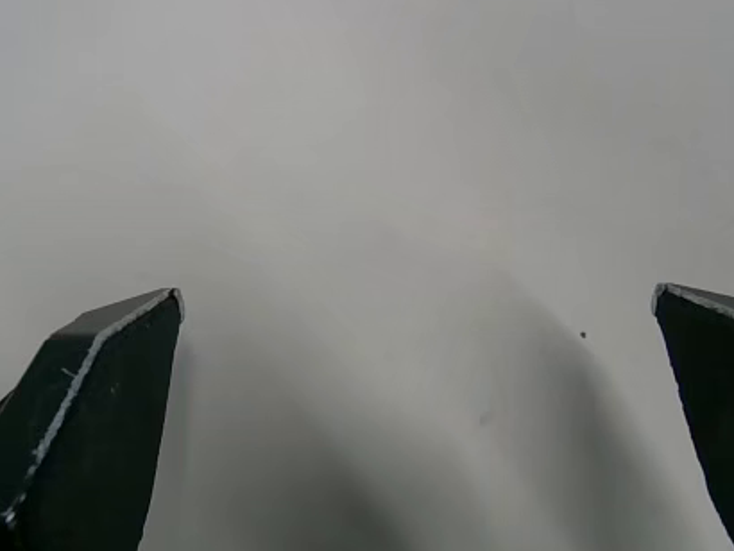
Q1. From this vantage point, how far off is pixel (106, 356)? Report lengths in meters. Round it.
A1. 0.07 metres

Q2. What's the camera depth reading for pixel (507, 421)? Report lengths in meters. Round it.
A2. 0.13 metres

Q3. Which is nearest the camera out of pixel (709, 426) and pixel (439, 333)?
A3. pixel (709, 426)

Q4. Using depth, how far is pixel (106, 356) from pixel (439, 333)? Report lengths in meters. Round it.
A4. 0.08 metres

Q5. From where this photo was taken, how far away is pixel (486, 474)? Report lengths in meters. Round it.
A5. 0.12 metres

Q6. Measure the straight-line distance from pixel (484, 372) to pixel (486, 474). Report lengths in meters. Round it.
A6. 0.02 metres

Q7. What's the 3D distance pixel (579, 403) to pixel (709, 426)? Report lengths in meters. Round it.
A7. 0.04 metres

